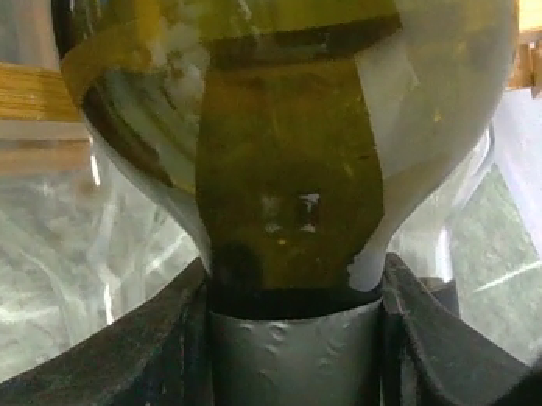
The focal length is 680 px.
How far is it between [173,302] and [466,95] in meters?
0.055

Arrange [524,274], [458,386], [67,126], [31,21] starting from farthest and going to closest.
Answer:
[524,274], [31,21], [67,126], [458,386]

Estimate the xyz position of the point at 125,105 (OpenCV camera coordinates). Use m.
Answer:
(-0.019, -0.013, 0.093)

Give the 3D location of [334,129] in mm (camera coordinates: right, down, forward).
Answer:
(8, -10, 88)

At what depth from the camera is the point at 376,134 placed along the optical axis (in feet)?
0.291

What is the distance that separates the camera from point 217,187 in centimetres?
9.6

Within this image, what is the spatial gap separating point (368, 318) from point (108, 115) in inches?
1.93

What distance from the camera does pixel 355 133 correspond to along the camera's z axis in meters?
0.088

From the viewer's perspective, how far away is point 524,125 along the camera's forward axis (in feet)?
1.367

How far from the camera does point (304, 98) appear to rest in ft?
0.280

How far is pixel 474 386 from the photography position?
0.070 metres

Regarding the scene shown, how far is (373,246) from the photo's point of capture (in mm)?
103

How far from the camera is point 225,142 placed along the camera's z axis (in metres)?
0.090

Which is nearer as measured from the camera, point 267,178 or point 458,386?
point 458,386

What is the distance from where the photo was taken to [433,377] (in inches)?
2.89

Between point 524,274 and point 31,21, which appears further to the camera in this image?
point 524,274

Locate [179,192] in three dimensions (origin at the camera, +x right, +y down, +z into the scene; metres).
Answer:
(-0.013, -0.002, 0.100)

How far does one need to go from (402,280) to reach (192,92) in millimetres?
53

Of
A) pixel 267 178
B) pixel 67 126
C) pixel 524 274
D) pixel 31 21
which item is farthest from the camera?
pixel 524 274

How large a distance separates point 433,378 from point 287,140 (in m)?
0.035

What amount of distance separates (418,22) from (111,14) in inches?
1.55

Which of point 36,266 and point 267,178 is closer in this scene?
point 267,178

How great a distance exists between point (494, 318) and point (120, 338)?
38.3 cm
